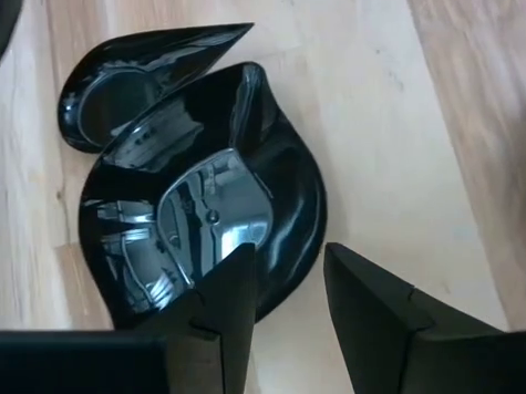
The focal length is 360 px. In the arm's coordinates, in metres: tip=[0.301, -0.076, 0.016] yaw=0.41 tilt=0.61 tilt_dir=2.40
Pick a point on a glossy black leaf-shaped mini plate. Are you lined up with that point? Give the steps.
Glossy black leaf-shaped mini plate: pixel (204, 185)
Going straight down, the gripper lands at: (301, 263)
Offset right in the image ~ -0.032 m
Offset up in the image ~ 0.028 m
Image right, in the arm's axes = (cos(yaw), sin(yaw)) = (cos(0.41), sin(0.41)) = (0.917, 0.399)
Image up, in the arm's axes = (-sin(yaw), cos(yaw)) = (-0.399, 0.917)
Move = offset right * image right + offset up * image up = -0.032 * (0.917, 0.399) + 0.028 * (-0.399, 0.917) = (-0.041, 0.013) m
Target = tip + move = (0.301, -0.076) + (-0.041, 0.013) = (0.260, -0.063) m
Distance to move = sqrt((-0.041)**2 + 0.013**2) = 0.043 m
Lined up (within 0.02 m)? 0.043 >= 0.02, so no
